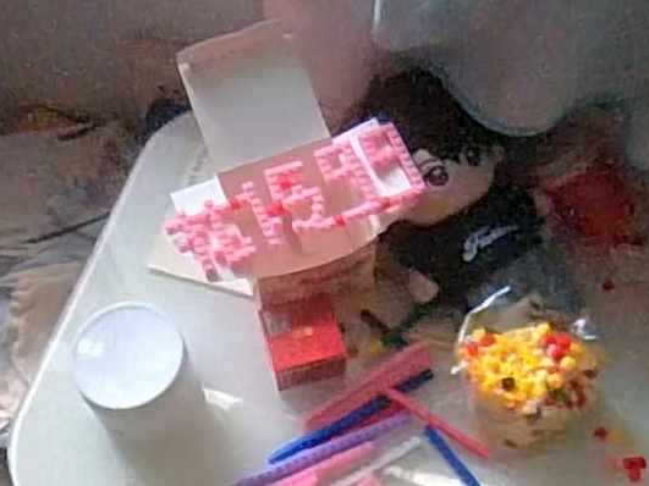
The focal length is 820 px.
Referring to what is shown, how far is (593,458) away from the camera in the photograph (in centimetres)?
58.0

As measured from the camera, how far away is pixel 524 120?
1.887 ft

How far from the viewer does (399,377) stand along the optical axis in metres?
0.605

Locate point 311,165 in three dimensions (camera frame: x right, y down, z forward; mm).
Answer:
(-10, -55, 585)

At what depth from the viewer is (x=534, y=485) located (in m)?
0.578

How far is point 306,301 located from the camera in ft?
1.966

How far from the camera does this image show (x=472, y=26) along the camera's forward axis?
53.8 cm

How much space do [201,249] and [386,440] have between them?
0.188 metres

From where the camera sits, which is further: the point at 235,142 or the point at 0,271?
the point at 0,271

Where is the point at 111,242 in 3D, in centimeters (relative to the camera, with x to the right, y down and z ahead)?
(-17.5, -0.1, 66.8)

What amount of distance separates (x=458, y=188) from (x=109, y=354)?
0.277 meters

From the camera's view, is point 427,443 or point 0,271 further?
point 0,271

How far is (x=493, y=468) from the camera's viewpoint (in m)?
0.582

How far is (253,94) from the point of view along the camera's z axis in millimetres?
606

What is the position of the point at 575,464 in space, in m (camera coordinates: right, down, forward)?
(0.175, 0.155, 0.580)

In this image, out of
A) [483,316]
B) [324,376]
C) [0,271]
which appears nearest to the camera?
[483,316]

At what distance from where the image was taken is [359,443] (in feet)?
1.908

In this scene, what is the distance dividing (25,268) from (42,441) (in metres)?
0.265

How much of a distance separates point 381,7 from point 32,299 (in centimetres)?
46.5

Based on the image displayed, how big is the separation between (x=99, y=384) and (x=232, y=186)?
16.5 centimetres

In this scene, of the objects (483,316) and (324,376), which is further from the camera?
(324,376)

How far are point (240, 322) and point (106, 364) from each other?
0.384ft

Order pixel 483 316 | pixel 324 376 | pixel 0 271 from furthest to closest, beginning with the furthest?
pixel 0 271 > pixel 324 376 > pixel 483 316
